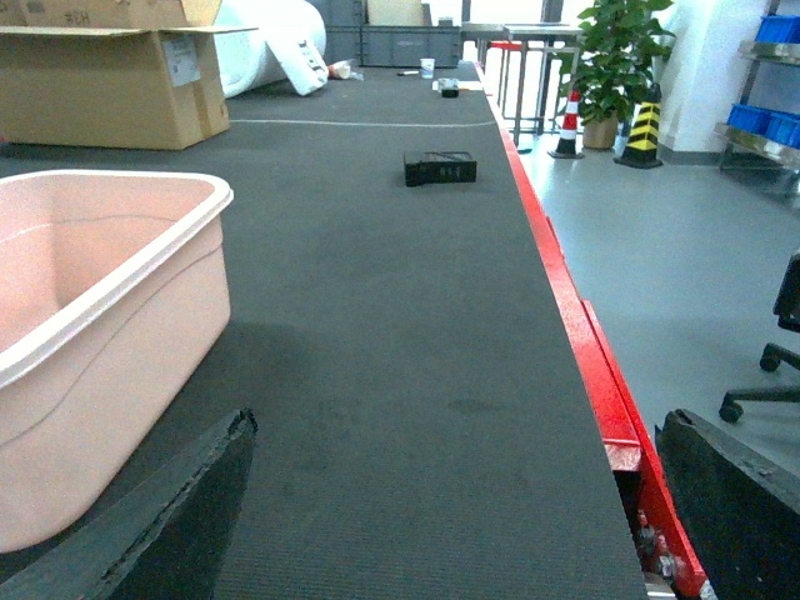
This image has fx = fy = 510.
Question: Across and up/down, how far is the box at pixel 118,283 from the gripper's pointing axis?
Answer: Move the gripper 182 mm to the left and 63 mm down.

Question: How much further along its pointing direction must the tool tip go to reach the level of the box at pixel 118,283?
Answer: 185 mm.

